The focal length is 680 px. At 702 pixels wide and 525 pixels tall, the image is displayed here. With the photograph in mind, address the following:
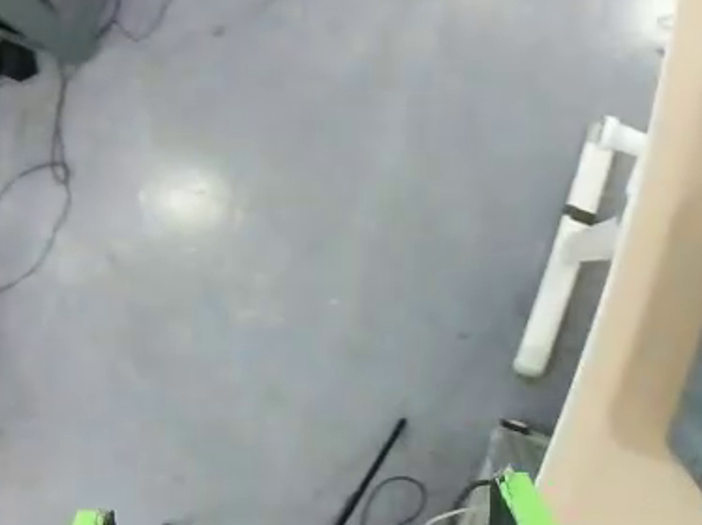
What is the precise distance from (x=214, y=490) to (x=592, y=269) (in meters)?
0.929

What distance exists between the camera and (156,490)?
144.3cm

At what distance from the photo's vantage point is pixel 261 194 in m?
1.405

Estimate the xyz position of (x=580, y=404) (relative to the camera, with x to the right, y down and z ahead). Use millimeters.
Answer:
(167, 100, 464)

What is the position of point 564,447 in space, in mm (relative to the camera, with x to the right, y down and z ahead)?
(157, 133, 466)

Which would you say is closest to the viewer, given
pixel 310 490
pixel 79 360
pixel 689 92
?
pixel 689 92

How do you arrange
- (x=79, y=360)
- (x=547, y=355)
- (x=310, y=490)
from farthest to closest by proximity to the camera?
1. (x=79, y=360)
2. (x=310, y=490)
3. (x=547, y=355)

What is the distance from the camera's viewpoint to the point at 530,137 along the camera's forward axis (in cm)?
131.7

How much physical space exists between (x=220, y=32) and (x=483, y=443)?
1.040 m

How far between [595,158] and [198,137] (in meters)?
0.828

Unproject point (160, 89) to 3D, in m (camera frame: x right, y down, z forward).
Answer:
(-0.422, -0.393, 1.448)

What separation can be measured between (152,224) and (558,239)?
853 mm

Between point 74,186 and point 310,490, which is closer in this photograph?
point 310,490

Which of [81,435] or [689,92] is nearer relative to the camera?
[689,92]

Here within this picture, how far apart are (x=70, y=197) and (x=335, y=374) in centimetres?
73.6

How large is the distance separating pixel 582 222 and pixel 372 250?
42.3 cm

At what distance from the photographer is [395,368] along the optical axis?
1.359 meters

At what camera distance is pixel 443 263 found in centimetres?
134.4

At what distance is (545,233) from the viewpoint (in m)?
1.312

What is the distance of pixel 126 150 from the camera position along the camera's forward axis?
4.791ft

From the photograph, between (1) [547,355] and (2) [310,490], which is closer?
(1) [547,355]

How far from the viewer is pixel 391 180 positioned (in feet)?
4.467

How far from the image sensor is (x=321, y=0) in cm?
138.7
